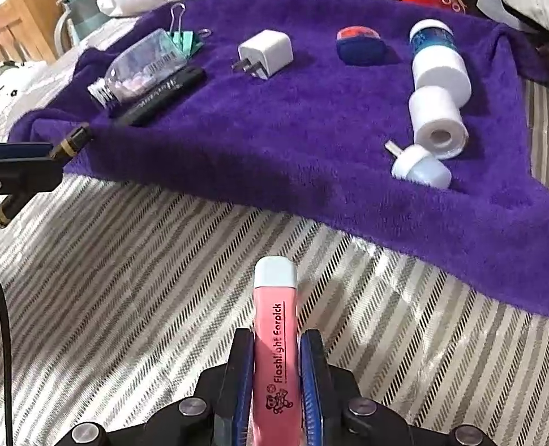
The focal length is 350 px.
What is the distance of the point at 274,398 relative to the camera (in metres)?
0.102

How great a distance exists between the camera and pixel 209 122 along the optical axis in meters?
0.222

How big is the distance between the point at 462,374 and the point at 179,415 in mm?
110

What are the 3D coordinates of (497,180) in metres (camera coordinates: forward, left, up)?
(0.135, -0.102, 0.021)

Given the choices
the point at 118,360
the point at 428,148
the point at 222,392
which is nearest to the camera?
the point at 222,392

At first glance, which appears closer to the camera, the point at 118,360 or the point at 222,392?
the point at 222,392

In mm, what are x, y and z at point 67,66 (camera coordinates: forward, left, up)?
(377, 278, 217)

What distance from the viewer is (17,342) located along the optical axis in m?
0.155

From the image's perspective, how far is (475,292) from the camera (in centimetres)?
13.4

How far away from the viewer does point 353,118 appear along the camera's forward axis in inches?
7.96

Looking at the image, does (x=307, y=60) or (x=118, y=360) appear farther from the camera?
(x=307, y=60)

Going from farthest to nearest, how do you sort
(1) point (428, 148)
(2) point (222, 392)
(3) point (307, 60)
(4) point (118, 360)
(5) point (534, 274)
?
(3) point (307, 60) → (1) point (428, 148) → (4) point (118, 360) → (5) point (534, 274) → (2) point (222, 392)

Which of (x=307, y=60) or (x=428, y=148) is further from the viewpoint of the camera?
(x=307, y=60)

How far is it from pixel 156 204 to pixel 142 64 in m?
0.136

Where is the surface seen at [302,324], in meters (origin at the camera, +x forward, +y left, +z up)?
(0.142, -0.012, -0.042)

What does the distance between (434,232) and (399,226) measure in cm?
1.5

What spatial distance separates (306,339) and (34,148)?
188 mm

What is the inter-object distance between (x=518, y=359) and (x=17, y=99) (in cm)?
57.8

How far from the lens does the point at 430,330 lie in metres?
0.130

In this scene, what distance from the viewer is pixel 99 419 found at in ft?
0.415

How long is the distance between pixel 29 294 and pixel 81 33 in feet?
1.744

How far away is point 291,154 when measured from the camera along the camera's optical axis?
14.5 centimetres

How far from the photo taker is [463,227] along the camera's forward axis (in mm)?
120
